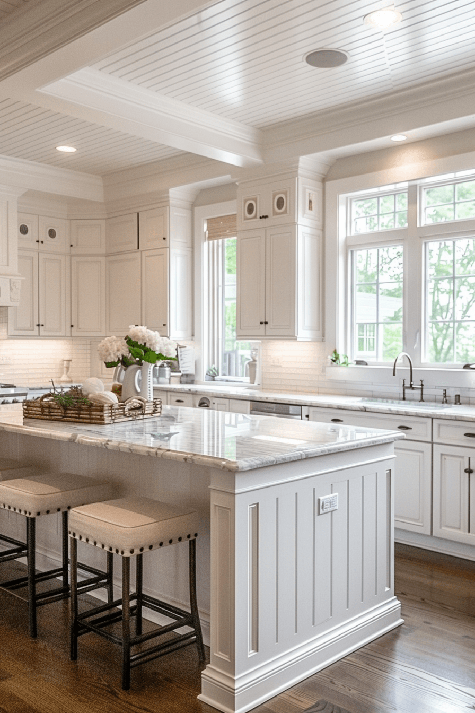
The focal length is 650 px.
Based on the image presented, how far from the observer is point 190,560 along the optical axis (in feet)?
8.76

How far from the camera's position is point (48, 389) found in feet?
21.6

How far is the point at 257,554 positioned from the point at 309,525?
32 centimetres

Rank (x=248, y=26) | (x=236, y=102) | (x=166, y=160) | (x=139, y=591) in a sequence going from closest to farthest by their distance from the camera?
(x=139, y=591) → (x=248, y=26) → (x=236, y=102) → (x=166, y=160)

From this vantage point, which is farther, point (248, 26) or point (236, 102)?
point (236, 102)

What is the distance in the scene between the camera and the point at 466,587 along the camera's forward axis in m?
3.55

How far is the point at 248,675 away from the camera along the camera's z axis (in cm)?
238

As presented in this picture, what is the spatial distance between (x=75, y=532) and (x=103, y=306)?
15.0 ft

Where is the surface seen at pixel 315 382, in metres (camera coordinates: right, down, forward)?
(0.68, 0.22, 5.63)

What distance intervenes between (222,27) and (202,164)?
2.36 meters

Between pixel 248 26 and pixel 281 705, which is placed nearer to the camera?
pixel 281 705

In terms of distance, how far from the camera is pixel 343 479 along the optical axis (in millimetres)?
2799

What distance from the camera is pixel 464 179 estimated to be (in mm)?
4707

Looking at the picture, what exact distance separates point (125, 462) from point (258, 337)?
2.51 meters

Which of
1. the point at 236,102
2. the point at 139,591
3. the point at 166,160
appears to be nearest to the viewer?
the point at 139,591

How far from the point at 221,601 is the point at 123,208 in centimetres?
516

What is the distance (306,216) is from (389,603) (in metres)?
3.28

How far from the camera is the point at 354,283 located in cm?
546

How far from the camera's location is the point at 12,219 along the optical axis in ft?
20.7

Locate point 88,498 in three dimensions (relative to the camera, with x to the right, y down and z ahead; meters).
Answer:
(-0.72, 0.68, 3.12)

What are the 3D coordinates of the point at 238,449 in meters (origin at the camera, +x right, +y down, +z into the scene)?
(0.00, 0.37, 2.54)

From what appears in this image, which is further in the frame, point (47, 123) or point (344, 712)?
point (47, 123)

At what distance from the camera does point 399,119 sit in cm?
458
